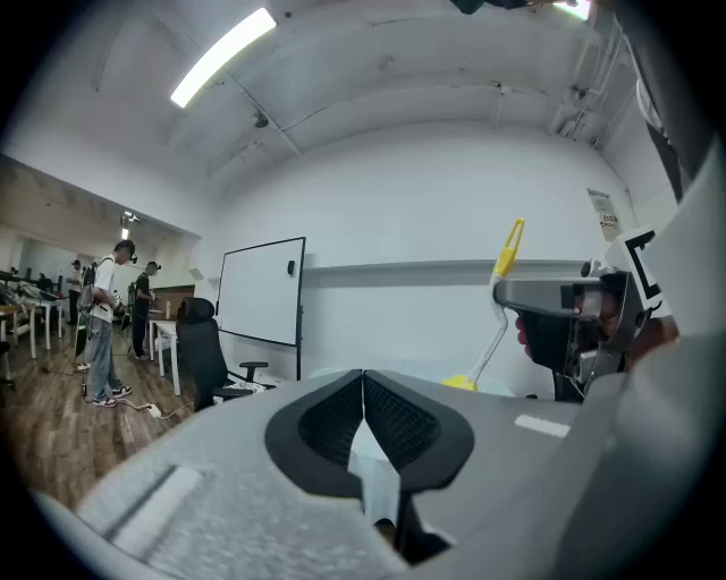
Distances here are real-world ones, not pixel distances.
[request] How far is pixel x=457, y=232 from pixel x=339, y=184?
[reply] 1.25 m.
[request] Pick the nearer of pixel x=339, y=184 and pixel x=508, y=343.
[reply] Pixel x=508, y=343.
[request] Depth-wise, which is further back, pixel x=319, y=150 or pixel x=457, y=232?
[reply] Pixel x=319, y=150.
[request] please estimate depth for pixel x=300, y=339
[reply] 1.33 m.
[request] Determine whether pixel x=455, y=282 is located at a distance greater than 0.6 m from the camera. (yes/no)
[reply] Yes.
[request] What's the distance to pixel x=263, y=165 from the camera position?
[reply] 2.05 m.
[request] Find the real distance, not the image one, between pixel x=263, y=165 and pixel x=508, y=343.
[reply] 3.64 m.
